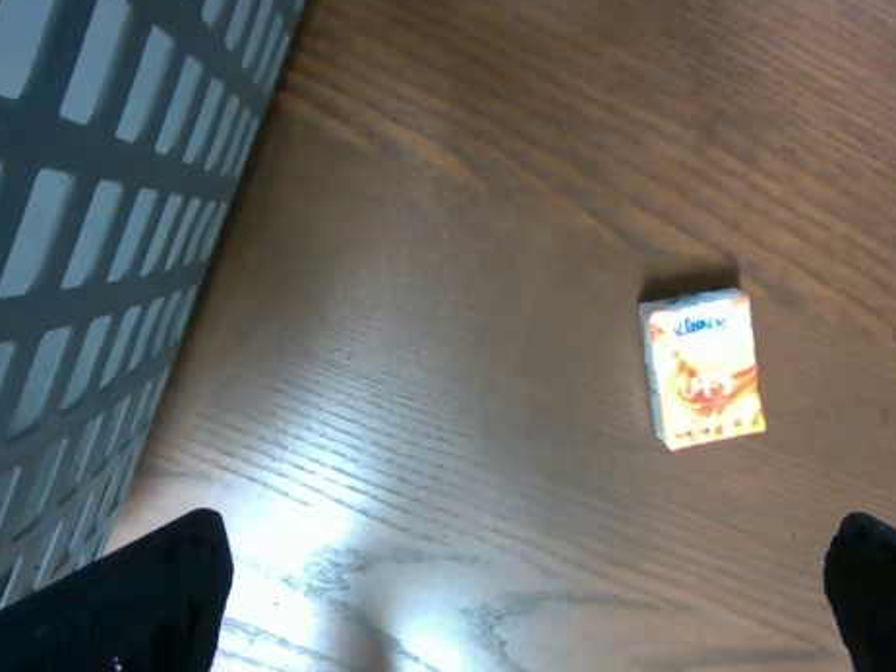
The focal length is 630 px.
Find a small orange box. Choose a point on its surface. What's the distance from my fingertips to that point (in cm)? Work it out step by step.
Where the fingertips would meet: at (518, 548), depth ≈ 9.5 cm
Small orange box: at (699, 324), depth ≈ 31.2 cm
Ahead = object depth − fingertip depth = 31.2 − 9.5 = 21.7 cm
Right of the fingertips ≈ 8.8 cm
Down from the fingertips ≈ -3.4 cm
Distance = √(ahead² + right² + down²) = √(21.7² + 8.8² + (-3.4)²) = 23.7 cm
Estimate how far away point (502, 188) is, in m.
0.32
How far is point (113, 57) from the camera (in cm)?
12.5
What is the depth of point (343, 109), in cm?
30.7
